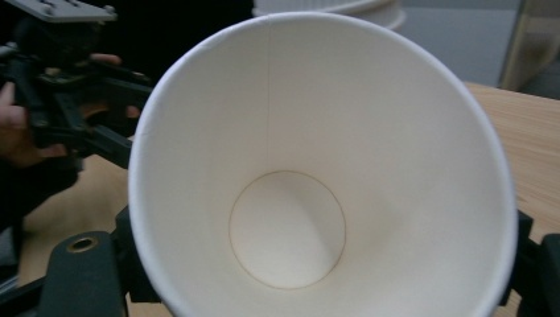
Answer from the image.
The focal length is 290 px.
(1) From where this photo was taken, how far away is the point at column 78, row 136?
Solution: 207 millimetres or so.
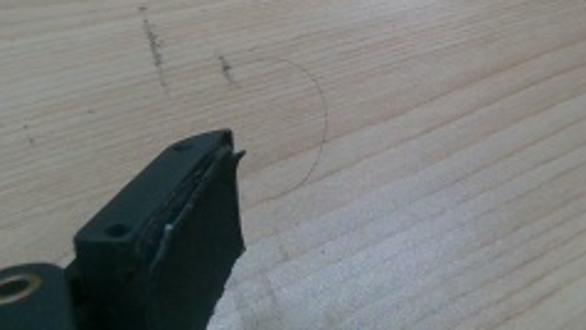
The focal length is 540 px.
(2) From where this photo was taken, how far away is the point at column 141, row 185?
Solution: 81 millimetres or so.
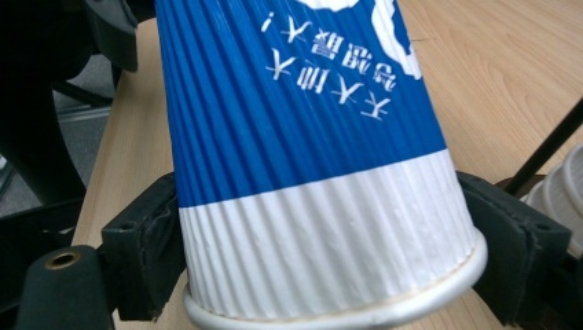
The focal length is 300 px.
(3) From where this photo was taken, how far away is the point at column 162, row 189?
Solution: 78 millimetres or so.
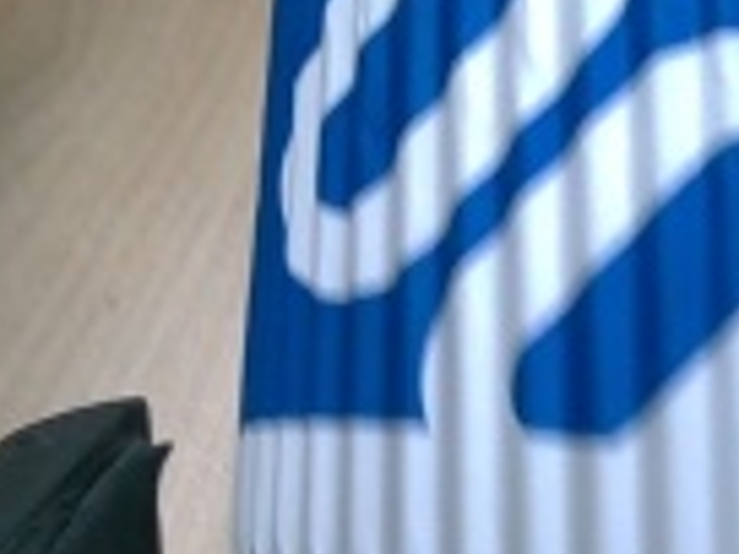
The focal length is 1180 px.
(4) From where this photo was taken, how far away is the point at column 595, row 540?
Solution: 70 millimetres or so.
